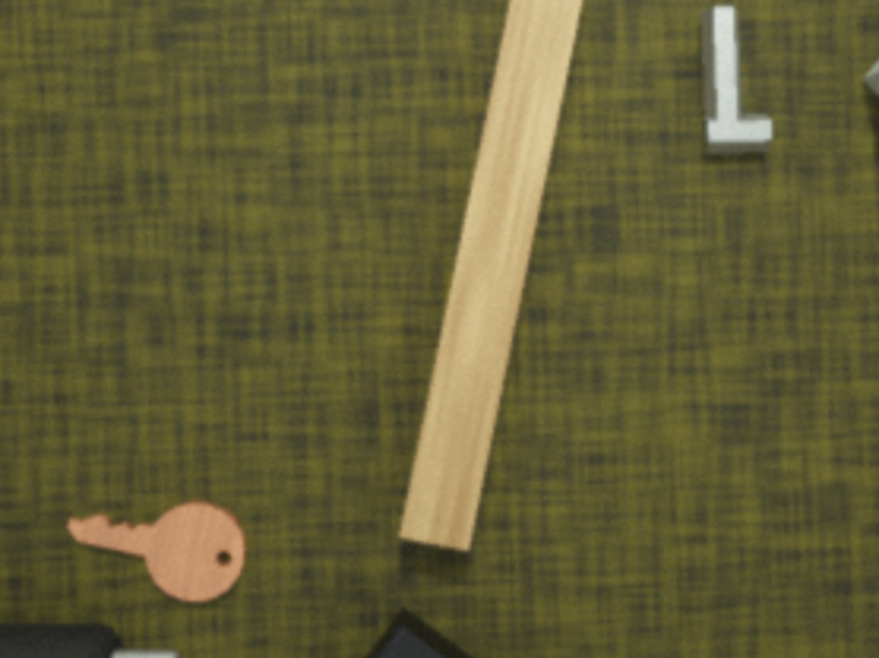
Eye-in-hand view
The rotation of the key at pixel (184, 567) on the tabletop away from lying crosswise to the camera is 7°.
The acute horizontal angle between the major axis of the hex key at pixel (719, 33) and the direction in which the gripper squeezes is 87°.
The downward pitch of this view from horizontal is 88°.
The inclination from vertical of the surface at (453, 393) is 90°.
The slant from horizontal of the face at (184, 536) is 0°.
